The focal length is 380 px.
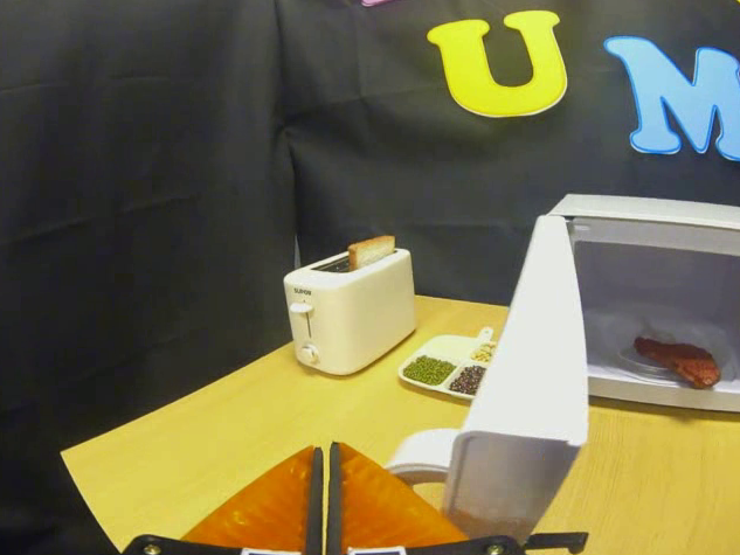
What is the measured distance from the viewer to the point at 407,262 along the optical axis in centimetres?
60.2

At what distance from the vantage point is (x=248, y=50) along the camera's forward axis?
0.81 metres

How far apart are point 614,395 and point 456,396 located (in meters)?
0.20

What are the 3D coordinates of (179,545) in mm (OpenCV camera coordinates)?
(-41, 69, 57)

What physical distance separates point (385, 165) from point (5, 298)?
0.89 m

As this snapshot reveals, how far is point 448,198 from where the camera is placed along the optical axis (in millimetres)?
825

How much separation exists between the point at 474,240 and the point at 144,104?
80.3 cm

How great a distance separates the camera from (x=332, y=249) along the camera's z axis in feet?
3.30

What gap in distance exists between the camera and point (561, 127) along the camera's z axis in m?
0.66

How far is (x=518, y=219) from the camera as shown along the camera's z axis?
0.76 m

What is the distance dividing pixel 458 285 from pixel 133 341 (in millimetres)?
735

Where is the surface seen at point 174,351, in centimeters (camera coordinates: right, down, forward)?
(-44.0, 18.9, 77.2)

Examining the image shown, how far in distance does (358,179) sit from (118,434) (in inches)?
31.60

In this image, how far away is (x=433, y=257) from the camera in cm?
87.5

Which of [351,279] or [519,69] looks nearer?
[351,279]

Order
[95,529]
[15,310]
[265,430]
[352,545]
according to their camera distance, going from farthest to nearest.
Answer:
[95,529] > [15,310] > [265,430] > [352,545]

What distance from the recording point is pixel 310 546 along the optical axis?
7.1 cm

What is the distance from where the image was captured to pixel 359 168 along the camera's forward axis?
2.988 feet

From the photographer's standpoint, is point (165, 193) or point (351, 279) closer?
point (351, 279)

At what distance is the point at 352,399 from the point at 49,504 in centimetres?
82.8

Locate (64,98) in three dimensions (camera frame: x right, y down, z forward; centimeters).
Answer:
(-58.9, -43.0, 49.7)

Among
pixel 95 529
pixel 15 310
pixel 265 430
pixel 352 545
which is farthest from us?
pixel 95 529

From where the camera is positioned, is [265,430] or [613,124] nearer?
[265,430]
